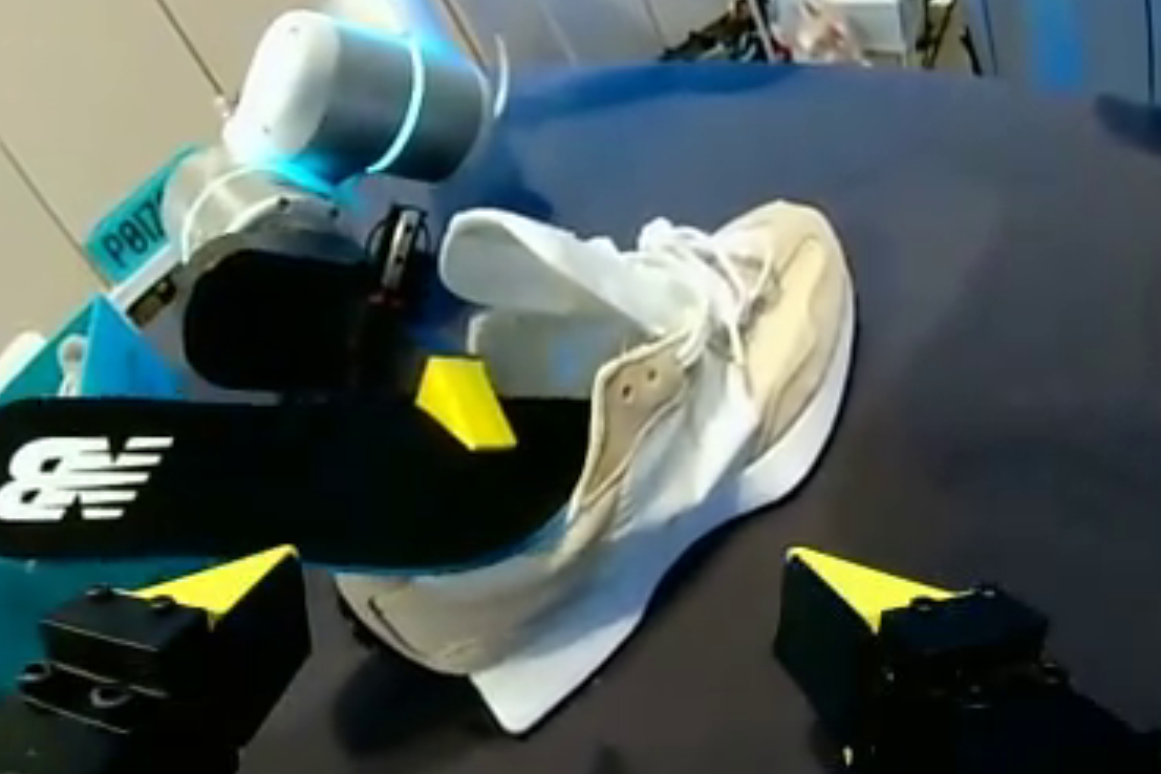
Give the true size of the white tongue along its longest axis. No need to be exact. Reply in plain English. End to end, the white tongue spans about 9 cm.
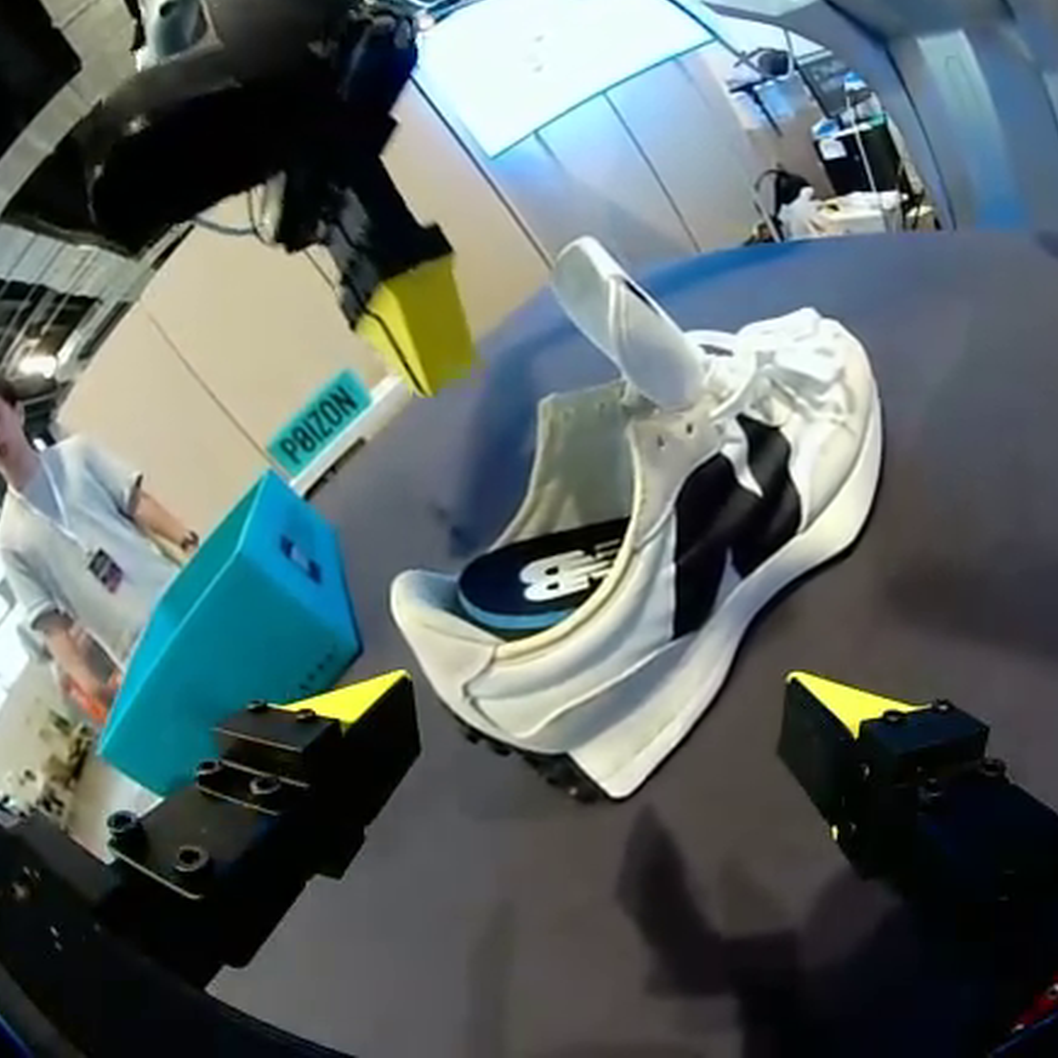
Give the true size of the tongue along its longest axis. No need to be exact. Reply in plain English. End to end, the tongue spans about 7 cm.
